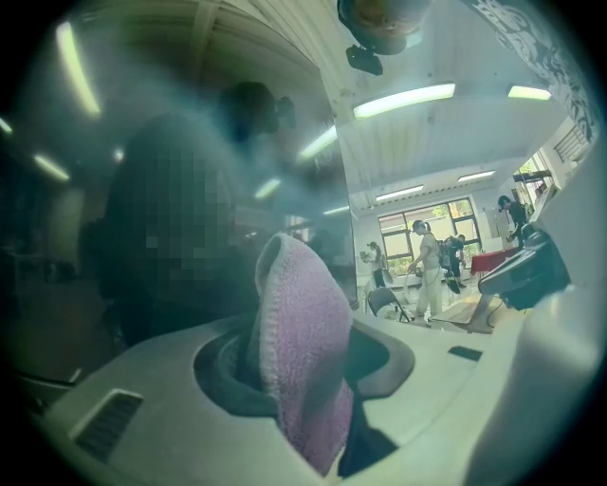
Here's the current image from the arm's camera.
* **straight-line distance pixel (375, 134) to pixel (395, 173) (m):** 1.51
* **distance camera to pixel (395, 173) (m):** 2.93
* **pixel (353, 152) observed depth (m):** 2.31
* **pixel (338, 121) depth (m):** 1.51
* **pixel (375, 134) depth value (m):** 1.88
